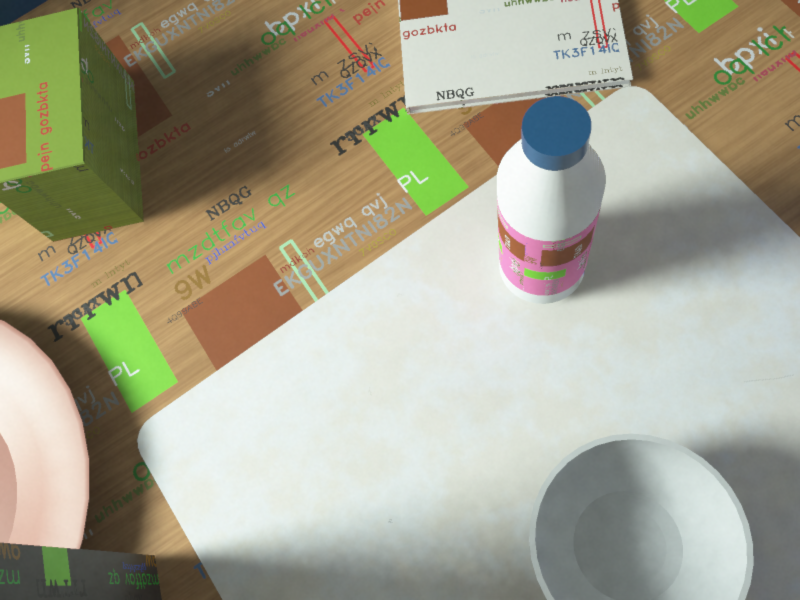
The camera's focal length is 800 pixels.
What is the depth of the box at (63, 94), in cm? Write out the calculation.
Actual span ≈ 14.3 cm
Endpoints: (58, 12), (73, 236)
Span in pixels = √((73 - 58)² + (236 - 12)²) = 225 px
Distance from the camera = focal length · actual span / span in pixels = 800 · 14.3 / 225 = 50.8 cm
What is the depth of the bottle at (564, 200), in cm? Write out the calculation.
Actual span ≈ 5.0 cm
Endpoints: (497, 200), (601, 200)
Span in pixels = 601 - 497 = 104 px
Distance from the camera = focal length · actual span / span in pixels = 800 · 5.0 / 104 = 38.5 cm
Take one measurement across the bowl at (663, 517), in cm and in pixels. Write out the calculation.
Actual span ≈ 10.4 cm
Endpoints: (531, 517), (745, 517)
Span in pixels = 745 - 531 = 214 px
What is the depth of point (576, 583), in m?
0.422
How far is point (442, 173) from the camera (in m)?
0.526
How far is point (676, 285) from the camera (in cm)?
48.0
